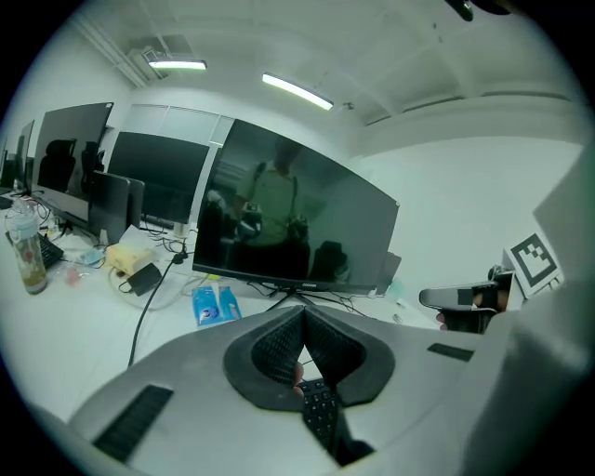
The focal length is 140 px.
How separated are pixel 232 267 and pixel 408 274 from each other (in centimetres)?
168.2

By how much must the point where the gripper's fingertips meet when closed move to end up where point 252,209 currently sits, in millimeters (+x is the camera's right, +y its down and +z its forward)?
(-110, -110, 183)

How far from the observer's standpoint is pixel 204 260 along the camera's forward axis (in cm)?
27.2

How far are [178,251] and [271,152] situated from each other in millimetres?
527

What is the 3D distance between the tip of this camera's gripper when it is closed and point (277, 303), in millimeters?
325

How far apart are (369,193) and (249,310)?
1.622ft

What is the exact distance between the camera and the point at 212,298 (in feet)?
0.888

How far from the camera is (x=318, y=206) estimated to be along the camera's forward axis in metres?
0.347

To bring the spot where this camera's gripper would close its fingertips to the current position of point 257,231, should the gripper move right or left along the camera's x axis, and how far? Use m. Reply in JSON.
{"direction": "left", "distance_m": 0.100}

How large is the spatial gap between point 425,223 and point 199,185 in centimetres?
337.5

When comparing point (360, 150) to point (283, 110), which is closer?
point (283, 110)

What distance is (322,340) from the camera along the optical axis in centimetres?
8.2

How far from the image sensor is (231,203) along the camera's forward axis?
274 mm

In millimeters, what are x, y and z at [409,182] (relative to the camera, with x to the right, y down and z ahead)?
(1434, -693, 1484)

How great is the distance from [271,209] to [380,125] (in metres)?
3.320

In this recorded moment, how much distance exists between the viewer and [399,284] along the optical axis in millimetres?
615

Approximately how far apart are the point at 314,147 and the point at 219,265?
292.9 cm

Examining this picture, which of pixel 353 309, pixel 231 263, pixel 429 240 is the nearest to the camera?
pixel 231 263

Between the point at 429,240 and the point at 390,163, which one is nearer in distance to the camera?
the point at 429,240

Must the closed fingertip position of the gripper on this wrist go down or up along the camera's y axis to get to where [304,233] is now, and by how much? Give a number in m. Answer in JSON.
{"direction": "up", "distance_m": 0.058}

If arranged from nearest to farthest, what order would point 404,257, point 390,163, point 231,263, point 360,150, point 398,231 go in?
point 231,263
point 404,257
point 398,231
point 390,163
point 360,150

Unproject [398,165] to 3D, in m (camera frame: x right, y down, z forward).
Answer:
(1.453, -1.041, 1.677)

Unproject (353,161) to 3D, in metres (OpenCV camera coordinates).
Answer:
(1.128, -1.550, 2.604)

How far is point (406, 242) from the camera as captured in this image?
1.384 m

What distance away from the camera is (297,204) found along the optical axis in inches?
12.90

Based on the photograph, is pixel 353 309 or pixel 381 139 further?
pixel 381 139

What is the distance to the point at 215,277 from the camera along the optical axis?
0.413 m
